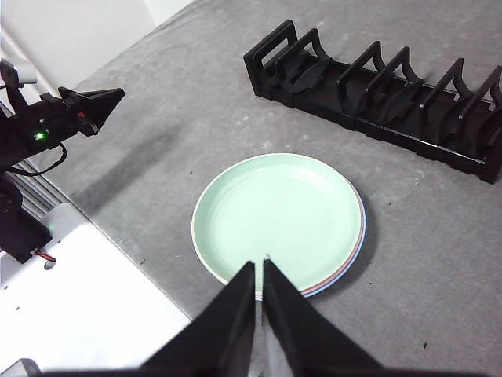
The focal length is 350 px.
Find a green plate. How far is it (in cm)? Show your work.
Position in the image: (281, 207)
Opposite edges: (191, 229), (364, 221)
Apparent size = √((364 - 191)² + (229 - 221)²) = 173 px
True size ≈ 20.7 cm
Depth = focal length · true size / apparent size = 350 · 20.7 / 173 = 41.9 cm
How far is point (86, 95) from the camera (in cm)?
51.0
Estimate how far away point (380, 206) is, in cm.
43.6
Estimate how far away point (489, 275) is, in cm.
35.5
